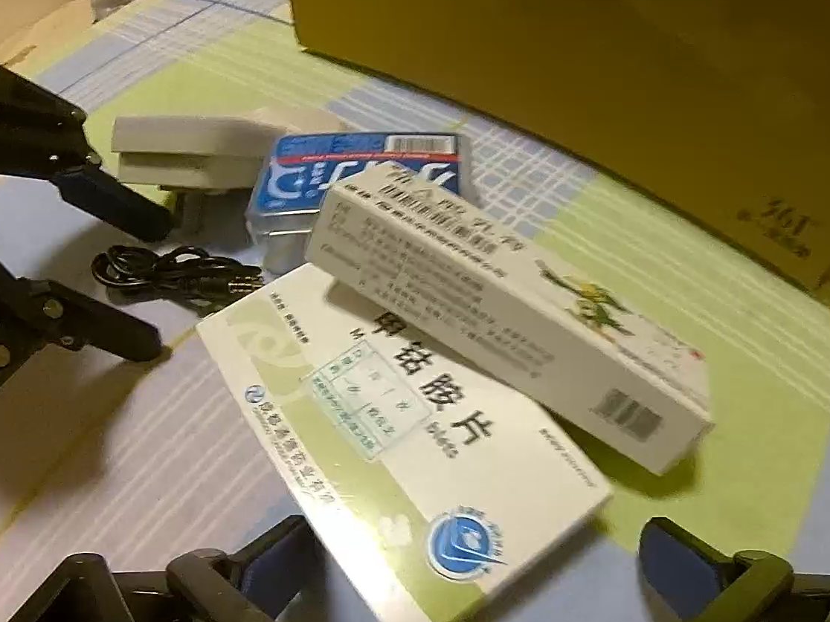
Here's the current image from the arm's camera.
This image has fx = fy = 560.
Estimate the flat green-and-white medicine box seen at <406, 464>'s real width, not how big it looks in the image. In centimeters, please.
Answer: 6.1 cm
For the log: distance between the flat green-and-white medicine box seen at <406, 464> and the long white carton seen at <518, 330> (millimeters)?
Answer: 46 mm
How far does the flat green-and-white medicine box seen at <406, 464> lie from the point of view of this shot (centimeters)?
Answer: 14.5 cm
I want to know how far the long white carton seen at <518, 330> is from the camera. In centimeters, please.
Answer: 14.8 cm
